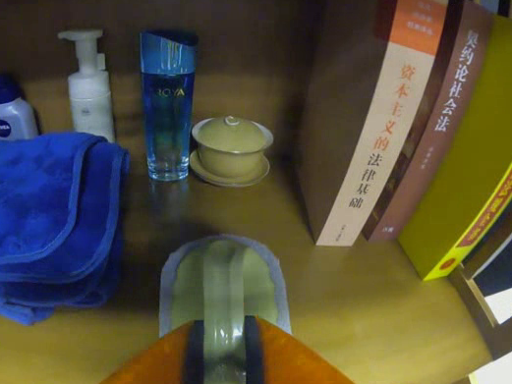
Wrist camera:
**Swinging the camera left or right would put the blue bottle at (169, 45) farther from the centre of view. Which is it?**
Right

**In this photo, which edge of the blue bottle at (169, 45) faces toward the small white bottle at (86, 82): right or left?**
Left

